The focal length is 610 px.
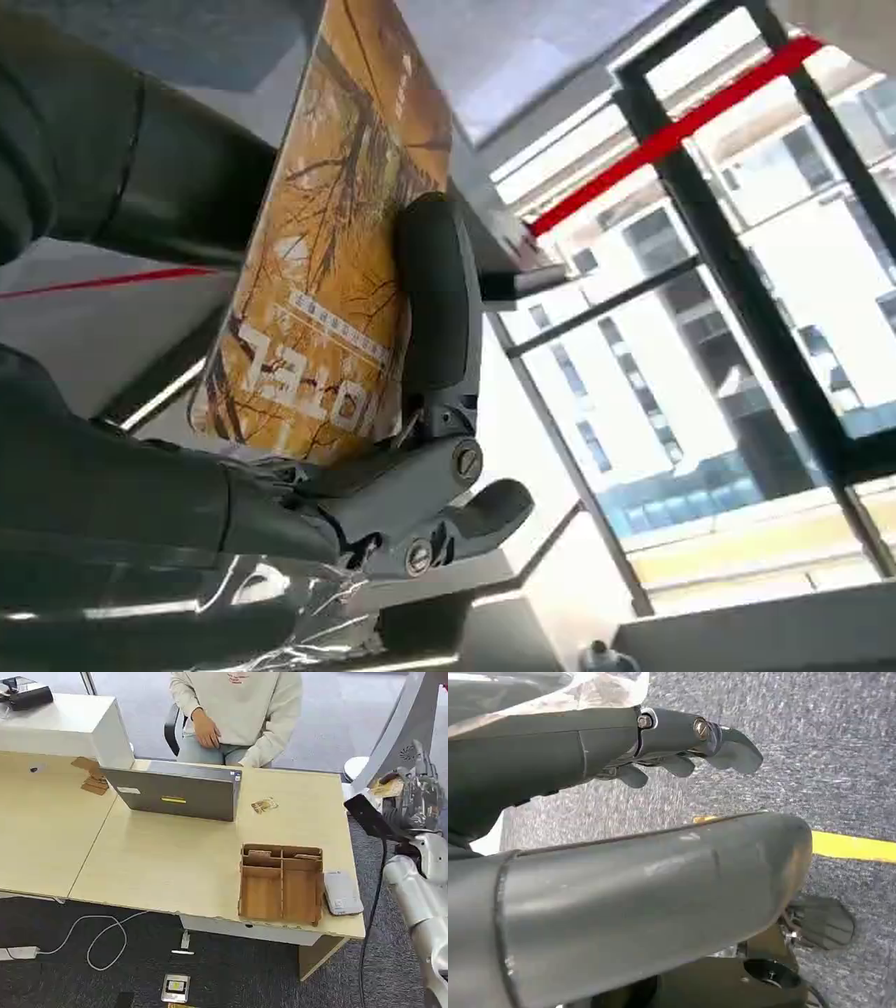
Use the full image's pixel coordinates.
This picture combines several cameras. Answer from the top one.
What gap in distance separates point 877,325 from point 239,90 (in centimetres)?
316.9

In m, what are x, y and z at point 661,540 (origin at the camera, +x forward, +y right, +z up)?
(4.015, 1.395, -1.348)

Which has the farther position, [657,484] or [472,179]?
[657,484]

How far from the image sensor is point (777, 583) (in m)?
3.68

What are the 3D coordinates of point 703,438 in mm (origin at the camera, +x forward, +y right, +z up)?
(3783, 1565, -634)

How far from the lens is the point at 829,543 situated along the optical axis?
3.48 meters

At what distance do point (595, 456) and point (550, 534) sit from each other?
2.493 feet

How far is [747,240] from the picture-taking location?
3.40 metres

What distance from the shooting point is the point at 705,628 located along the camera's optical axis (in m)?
3.16

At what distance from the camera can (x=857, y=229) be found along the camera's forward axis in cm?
313.1

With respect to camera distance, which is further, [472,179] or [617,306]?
[617,306]

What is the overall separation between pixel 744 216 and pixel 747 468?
1.48 meters

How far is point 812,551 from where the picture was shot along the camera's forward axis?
354.2 centimetres

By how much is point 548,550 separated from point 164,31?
312.8cm

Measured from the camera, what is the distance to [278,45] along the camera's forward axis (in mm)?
1801

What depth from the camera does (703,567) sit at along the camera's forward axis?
12.797 feet
